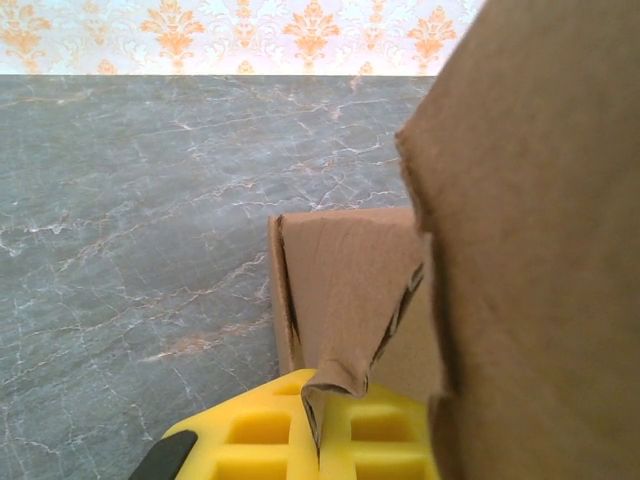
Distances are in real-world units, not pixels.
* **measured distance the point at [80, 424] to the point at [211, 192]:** 16.2 centimeters.
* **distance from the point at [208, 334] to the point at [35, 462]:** 8.5 centimeters.
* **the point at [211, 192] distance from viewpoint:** 28.1 centimeters.
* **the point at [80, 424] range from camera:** 16.9 centimeters.
